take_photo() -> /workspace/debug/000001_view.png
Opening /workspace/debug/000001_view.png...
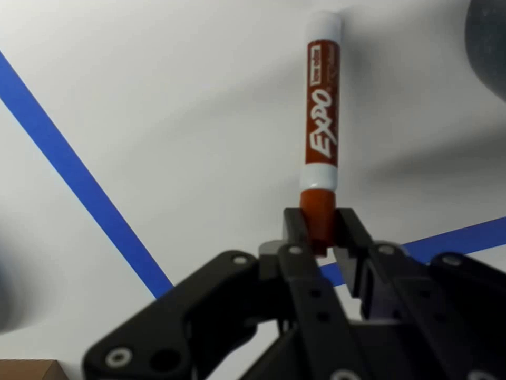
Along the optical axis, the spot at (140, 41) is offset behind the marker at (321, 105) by 5.2 cm.
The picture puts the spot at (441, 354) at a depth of 7.6 cm.
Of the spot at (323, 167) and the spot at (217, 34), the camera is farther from the spot at (217, 34).
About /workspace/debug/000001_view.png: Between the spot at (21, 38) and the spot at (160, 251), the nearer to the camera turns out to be the spot at (21, 38).
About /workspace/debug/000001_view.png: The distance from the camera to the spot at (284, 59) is 22.7 cm.
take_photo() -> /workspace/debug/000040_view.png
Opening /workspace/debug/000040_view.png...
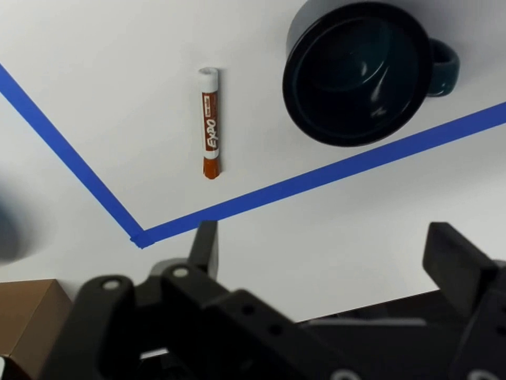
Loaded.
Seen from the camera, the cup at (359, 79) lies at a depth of 34.8 cm.
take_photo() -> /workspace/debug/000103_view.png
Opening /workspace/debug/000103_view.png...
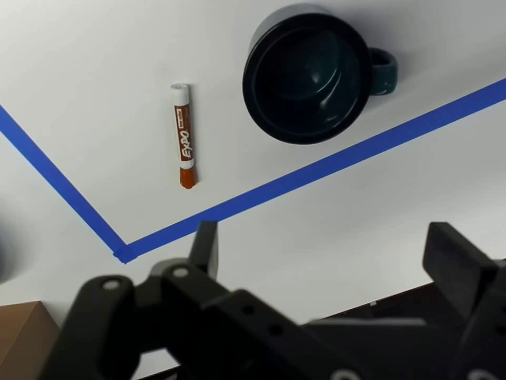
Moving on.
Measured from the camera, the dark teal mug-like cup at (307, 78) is 38.0 cm away.
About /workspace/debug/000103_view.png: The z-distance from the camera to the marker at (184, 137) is 41.2 cm.
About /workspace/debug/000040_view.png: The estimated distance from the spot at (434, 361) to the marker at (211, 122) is 32.5 cm.
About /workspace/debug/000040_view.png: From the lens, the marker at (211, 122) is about 38.1 cm away.
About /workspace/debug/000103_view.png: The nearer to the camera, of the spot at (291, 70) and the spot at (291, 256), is the spot at (291, 70).
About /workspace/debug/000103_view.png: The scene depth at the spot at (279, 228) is 50.2 cm.
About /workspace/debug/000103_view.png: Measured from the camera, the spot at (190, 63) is 38.7 cm away.
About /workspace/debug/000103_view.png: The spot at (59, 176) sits 45.6 cm from the camera.
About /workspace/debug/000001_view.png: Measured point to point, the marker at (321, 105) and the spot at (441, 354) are 12.5 cm apart.
